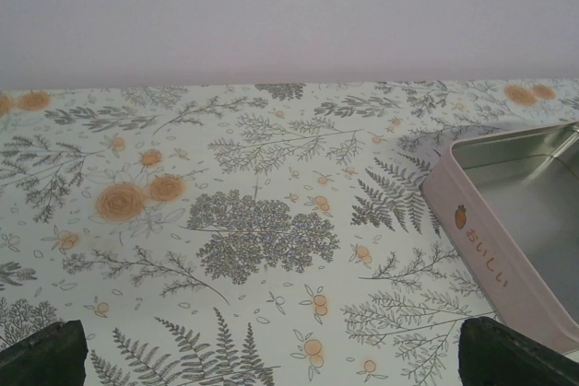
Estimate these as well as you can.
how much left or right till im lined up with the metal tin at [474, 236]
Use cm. right by 17.1 centimeters
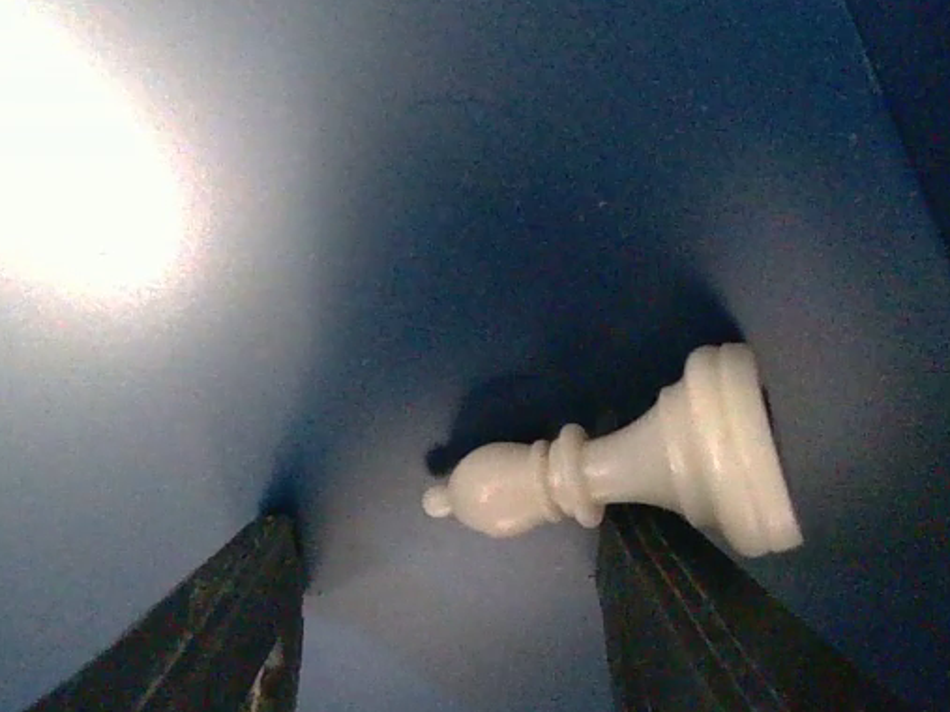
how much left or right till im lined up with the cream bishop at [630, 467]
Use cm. right by 1.6 centimeters
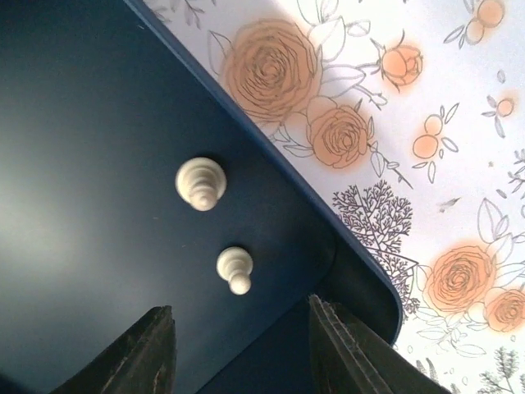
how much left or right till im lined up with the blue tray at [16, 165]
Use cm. left by 9.1 centimeters
